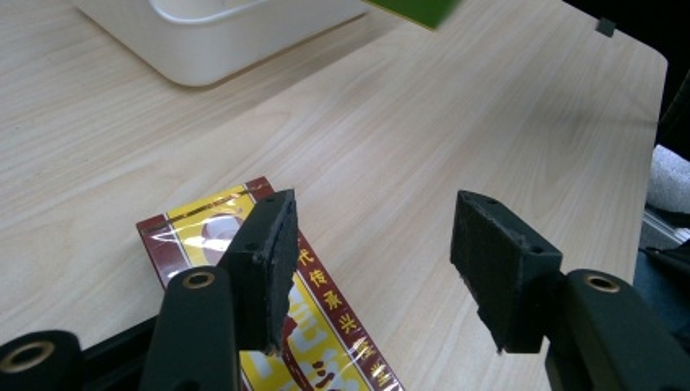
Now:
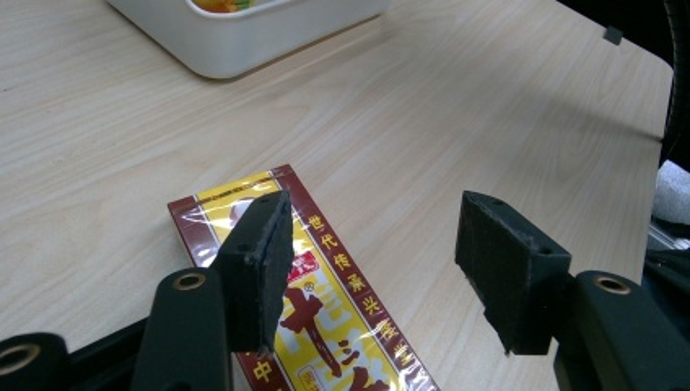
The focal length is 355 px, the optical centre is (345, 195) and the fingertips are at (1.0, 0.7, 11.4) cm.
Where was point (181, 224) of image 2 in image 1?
[150, 244]
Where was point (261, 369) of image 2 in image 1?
out of view
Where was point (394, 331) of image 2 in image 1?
[371, 350]
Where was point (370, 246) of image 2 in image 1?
[351, 258]
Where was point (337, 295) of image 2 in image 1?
[312, 314]
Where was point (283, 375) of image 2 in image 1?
out of view
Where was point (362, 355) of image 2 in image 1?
[337, 377]
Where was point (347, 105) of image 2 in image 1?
[329, 109]
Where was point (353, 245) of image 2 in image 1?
[332, 258]
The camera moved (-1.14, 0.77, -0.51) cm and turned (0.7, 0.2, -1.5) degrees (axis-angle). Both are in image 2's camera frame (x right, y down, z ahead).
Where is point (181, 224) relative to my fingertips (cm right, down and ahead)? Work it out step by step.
In image 1: (150, 244)
Lens distortion: small
With the camera's turn undone = (150, 244) rotated by (-0.7, -0.2, 1.5) degrees = (147, 243)
Disparity in x = 147 - 181 = -34 px
Pixels from centre = 147 - 345 = -198 px
Depth = (focal length * move right - pixels from centre * move ahead) / disparity = (355 * (-1.14) - (-198) * (-0.51)) / (-34) = (-404.7 - 100.98) / (-34) = -505.68 / (-34) = 14.9 cm
Right of the camera = (x - centre x) * depth / focal length = (181 - 345) * 14.9 / 355 = -6.9 cm
Down from the camera = (y - centre y) * depth / focal length = (224 - 195) * 14.9 / 355 = 1.2 cm
Offset = (right, down, depth) - fingertips = (-6.9, 1.2, 14.9) - (1.0, 0.7, 11.4) = (-7.9, 0.5, 3.5) cm
Between the fingers? no
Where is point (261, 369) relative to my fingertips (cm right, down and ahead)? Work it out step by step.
In image 1: out of view, so can't triangulate
Depth by eye ~ 12.2 cm
Right of the camera = (x - centre x) * depth / focal length = (261 - 345) * 12.2 / 355 = -2.9 cm
Down from the camera = (y - centre y) * depth / focal length = (369 - 195) * 12.2 / 355 = 6.0 cm
Offset = (right, down, depth) - fingertips = (-2.9, 6.0, 12.2) - (1.0, 0.7, 11.4) = (-3.9, 5.3, 0.8) cm
Between the fingers? no
